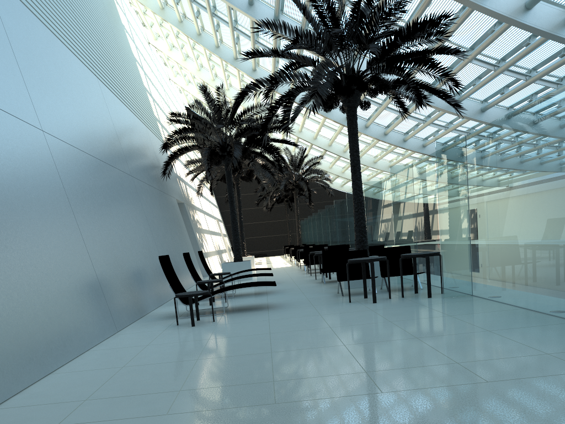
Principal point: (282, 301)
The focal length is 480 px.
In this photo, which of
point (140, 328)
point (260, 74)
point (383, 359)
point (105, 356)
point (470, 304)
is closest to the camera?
point (383, 359)

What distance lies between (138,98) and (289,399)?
55.0ft

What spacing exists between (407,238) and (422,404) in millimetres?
8048

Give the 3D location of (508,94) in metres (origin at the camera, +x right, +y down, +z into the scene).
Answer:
(6.92, -6.33, 14.70)

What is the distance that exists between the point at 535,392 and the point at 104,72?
1354cm

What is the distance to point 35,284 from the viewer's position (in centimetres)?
561

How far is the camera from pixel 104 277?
7924 millimetres

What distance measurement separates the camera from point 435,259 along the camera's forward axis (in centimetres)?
981

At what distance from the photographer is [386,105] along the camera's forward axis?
18.8 m

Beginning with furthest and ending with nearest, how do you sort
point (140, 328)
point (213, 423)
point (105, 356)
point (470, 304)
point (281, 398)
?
point (140, 328)
point (470, 304)
point (105, 356)
point (281, 398)
point (213, 423)

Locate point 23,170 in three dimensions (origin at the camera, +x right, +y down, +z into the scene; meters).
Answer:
(-3.36, -1.70, 6.25)

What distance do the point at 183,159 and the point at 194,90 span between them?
34.4 feet

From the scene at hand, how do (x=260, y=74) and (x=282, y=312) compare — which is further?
(x=260, y=74)

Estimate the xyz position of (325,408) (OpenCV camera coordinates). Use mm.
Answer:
(307, 765, 3450)

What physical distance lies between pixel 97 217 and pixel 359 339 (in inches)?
217

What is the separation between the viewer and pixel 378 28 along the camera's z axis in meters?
9.61

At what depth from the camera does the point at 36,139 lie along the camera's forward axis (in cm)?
700

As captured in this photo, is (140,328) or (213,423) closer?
(213,423)

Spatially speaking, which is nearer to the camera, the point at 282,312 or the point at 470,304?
the point at 470,304

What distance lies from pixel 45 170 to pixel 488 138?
21.3ft

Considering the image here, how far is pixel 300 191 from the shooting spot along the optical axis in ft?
99.6

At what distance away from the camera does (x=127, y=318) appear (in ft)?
27.6

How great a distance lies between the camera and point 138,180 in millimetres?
12962
